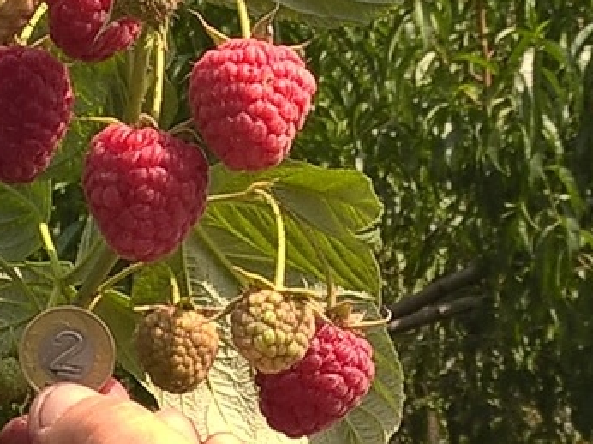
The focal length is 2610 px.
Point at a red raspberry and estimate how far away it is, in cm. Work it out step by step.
Position in the image: (11, 110)
Edge pixels: (5, 184), (16, 45)
Apparent size = √((16 − 5)² + (184 − 45)²) = 139 px
Actual size ≈ 3.3 cm
Depth = focal length × actual size ÷ apparent size = 2610 × 3.3 ÷ 139 = 62.0 cm
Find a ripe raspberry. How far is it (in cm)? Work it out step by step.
Position in the image: (144, 189)
Edge pixels: (120, 124), (167, 256)
Apparent size = √((167 − 120)² + (256 − 124)²) = 140 px
Actual size ≈ 3.3 cm
Depth = focal length × actual size ÷ apparent size = 2610 × 3.3 ÷ 140 = 61.5 cm
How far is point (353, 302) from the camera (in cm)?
68.9
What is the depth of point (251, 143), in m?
0.632
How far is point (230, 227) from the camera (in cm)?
69.3
